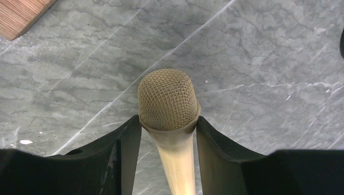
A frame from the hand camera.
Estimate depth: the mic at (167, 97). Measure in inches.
5
